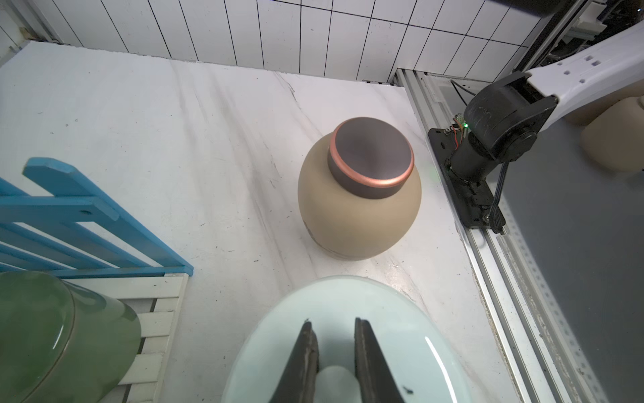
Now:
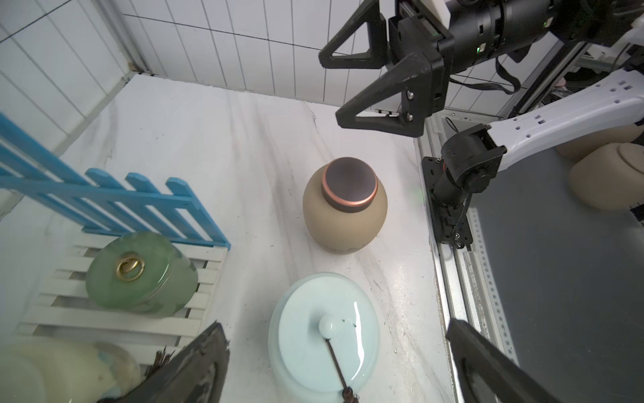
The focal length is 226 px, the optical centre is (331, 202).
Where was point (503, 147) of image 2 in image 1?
[553, 97]
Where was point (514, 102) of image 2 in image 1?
[513, 64]
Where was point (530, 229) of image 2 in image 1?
[558, 199]
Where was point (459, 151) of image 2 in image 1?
[496, 107]
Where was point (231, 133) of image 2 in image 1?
[182, 113]
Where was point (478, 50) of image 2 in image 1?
out of view
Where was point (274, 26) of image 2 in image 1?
out of view
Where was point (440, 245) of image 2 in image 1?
[469, 231]
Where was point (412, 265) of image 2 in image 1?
[442, 261]
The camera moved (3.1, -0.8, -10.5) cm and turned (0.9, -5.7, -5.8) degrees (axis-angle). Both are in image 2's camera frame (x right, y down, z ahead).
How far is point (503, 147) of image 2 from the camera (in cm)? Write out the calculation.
Match in image 1: (553, 97)
Lens distortion: small, but non-square pixels can throw off triangulation
Depth ≈ 34.2 cm
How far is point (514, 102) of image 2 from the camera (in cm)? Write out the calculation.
Match in image 1: (513, 64)
Lens distortion: small, but non-square pixels can throw off triangulation
Depth ≈ 62.5 cm
